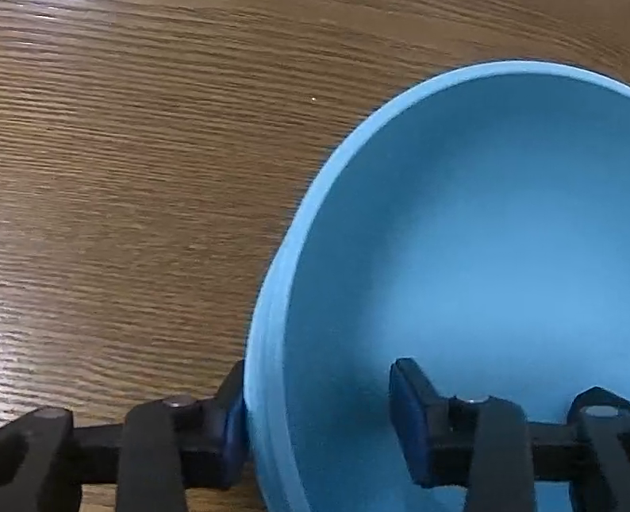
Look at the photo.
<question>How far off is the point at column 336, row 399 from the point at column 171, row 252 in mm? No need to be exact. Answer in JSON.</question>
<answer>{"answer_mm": 90}</answer>
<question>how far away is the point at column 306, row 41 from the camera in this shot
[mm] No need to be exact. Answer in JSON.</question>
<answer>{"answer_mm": 240}</answer>
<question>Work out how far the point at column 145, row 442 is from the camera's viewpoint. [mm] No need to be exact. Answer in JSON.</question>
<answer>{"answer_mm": 86}</answer>
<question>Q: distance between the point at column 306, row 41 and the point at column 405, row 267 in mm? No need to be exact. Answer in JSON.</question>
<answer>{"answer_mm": 126}</answer>
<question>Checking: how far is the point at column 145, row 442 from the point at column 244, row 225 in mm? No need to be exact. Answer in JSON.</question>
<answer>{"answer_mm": 132}</answer>
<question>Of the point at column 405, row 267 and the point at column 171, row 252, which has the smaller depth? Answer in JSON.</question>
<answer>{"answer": "point at column 405, row 267"}</answer>
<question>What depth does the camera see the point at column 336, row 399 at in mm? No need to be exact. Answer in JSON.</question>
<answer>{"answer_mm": 143}</answer>
